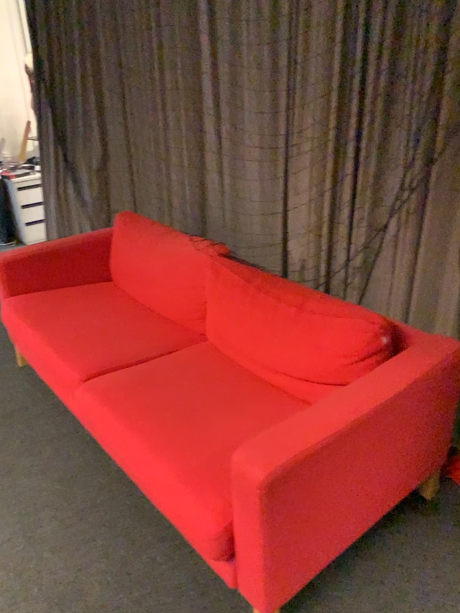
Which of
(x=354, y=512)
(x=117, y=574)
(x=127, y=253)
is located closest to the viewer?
(x=354, y=512)

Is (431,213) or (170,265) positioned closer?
(431,213)

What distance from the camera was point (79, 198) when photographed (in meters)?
3.69

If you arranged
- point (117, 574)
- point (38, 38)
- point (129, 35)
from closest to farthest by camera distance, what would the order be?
point (117, 574), point (129, 35), point (38, 38)

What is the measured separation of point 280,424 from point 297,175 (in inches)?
46.6

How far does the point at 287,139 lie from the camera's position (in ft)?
7.07

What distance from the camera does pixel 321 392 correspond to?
164 centimetres

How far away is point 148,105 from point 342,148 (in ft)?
4.86

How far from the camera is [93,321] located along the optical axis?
236 cm

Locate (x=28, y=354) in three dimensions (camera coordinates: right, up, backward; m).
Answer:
(-0.90, -0.25, -2.29)

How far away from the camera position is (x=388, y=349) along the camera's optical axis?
1.59 m

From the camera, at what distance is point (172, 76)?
2.71m

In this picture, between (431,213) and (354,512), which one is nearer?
(354,512)

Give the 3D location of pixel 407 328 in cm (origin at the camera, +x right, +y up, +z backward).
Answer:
(65, -10, -185)

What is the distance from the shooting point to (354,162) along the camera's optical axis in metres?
1.90

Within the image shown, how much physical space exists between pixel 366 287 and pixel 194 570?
118cm

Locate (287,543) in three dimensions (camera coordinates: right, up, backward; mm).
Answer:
(147, -614, -1282)

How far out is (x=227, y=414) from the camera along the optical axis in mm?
1695

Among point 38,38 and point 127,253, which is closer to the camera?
point 127,253

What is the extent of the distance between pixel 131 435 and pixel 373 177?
4.07 feet

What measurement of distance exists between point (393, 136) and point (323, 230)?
0.45 m

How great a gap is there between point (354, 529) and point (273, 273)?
126 cm

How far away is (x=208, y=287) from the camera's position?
2107mm
